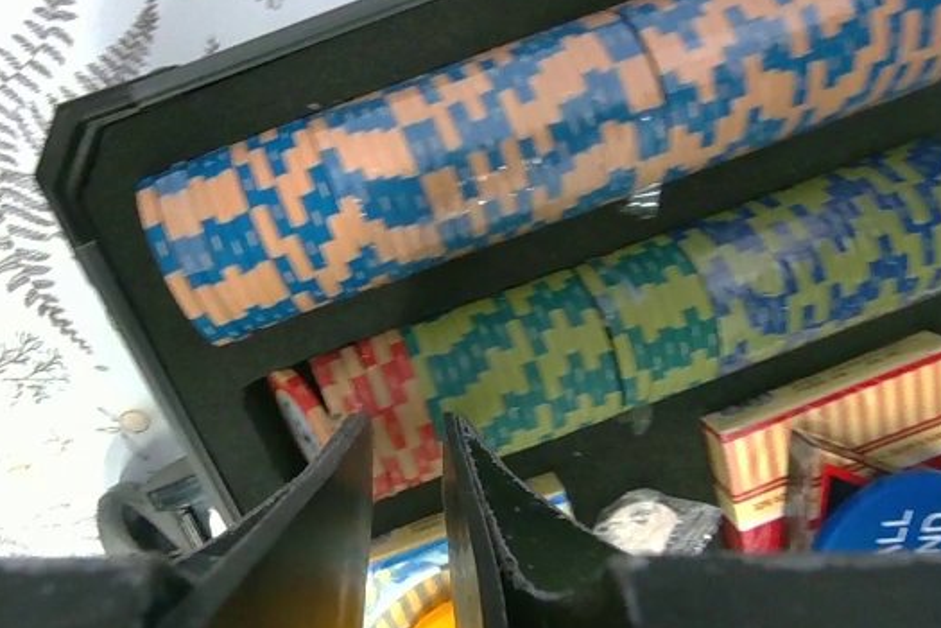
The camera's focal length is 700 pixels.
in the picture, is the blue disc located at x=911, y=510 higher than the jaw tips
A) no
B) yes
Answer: A
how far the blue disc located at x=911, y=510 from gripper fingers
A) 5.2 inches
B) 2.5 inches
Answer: A
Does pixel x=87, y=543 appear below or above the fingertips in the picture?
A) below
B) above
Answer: A
